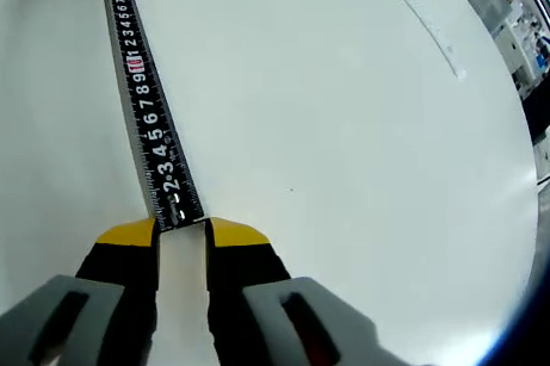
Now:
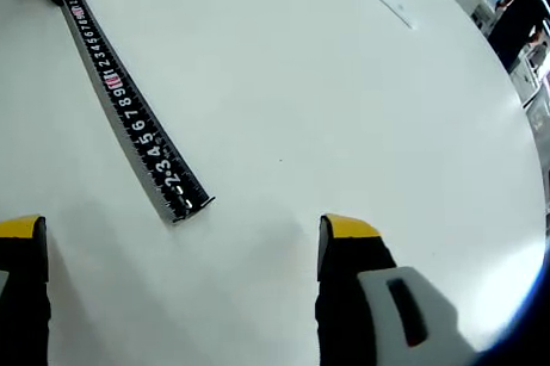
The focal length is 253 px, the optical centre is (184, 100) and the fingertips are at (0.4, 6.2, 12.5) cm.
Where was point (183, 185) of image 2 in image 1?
[180, 194]
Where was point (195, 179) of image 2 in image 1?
[194, 191]
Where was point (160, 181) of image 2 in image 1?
[158, 184]
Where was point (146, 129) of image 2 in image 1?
[157, 124]
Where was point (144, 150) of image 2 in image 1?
[150, 147]
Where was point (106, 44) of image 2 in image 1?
[138, 23]
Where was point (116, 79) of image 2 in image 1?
[139, 62]
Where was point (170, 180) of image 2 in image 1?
[168, 185]
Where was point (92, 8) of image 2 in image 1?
out of view
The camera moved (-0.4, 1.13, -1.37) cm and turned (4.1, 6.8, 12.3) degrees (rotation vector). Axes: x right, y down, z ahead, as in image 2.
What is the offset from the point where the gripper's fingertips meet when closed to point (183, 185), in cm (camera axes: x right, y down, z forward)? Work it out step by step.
Same point in image 1: (180, 194)
Lens distortion: small
Corrected for the turn = (180, 194) rotated by (-4.1, -6.8, -12.3) degrees = (172, 217)
Shift in y = 217 − 185 = 32 px
Pixels from centre = 217 − 100 = 117 px
Depth = (focal length × move down − pixels from centre × move ahead) / shift = (253 × 1.13 − 117 × (-1.37)) / 32 = (285.89 − (-160.29)) / 32 = 446.18 / 32 = 13.9 cm
Right of the camera ≈ -0.1 cm
Down from the camera ≈ 4.9 cm
Offset = (right, down, depth) − fingertips = (-0.1, 4.9, 13.9) − (0.4, 6.2, 12.5) = (-0.5, -1.3, 1.4) cm
Would closing now pinch that exact spot? maybe
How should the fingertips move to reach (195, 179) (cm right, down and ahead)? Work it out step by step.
Same point in image 1: (194, 191)
Lens distortion: small
Corrected for the turn = (194, 191) rotated by (-4.1, -6.8, -12.3) degrees = (186, 211)
Shift in y = 211 − 179 = 32 px
Pixels from centre = 211 − 100 = 111 px
Depth = (focal length × move down − pixels from centre × move ahead) / shift = (253 × 1.13 − 111 × (-1.37)) / 32 = (285.89 − (-152.07)) / 32 = 437.96 / 32 = 13.7 cm
Right of the camera = (x − centre x) × depth / focal length = (195 − 184) × 13.7 / 253 = 0.6 cm
Down from the camera = (y − centre y) × depth / focal length = (179 − 100) × 13.7 / 253 = 4.3 cm
Offset = (right, down, depth) − fingertips = (0.6, 4.3, 13.7) − (0.4, 6.2, 12.5) = (0.2, -1.9, 1.2) cm
Would closing now pinch that exact spot? maybe
